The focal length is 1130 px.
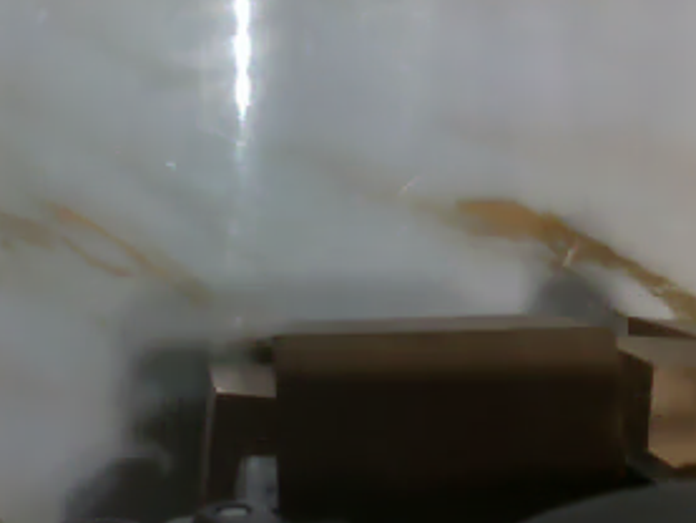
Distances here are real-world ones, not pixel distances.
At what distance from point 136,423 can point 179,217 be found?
6.1cm

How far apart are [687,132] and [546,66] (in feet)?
0.15

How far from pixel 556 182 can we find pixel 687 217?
0.04m

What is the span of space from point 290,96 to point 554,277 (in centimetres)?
9.3

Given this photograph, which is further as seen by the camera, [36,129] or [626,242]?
[626,242]

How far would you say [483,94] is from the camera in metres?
0.33

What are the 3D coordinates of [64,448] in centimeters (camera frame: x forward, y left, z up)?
(32.3, 8.1, -5.4)

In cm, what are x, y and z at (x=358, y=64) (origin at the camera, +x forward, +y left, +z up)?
(32.8, -0.3, 5.7)

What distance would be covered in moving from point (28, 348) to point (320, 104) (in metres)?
0.11

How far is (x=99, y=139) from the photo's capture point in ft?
1.05

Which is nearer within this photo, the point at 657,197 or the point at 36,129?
the point at 36,129

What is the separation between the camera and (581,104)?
1.107 ft

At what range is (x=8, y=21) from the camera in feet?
1.03

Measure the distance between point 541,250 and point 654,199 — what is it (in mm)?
36

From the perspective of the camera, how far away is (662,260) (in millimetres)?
343

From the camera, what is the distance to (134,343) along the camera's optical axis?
0.32m

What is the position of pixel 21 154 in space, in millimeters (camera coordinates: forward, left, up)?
(317, 93, 30)

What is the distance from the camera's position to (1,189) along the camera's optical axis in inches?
12.47

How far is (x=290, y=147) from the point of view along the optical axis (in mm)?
327

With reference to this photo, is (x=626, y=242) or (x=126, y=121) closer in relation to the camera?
(x=126, y=121)

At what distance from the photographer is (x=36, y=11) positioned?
315 mm
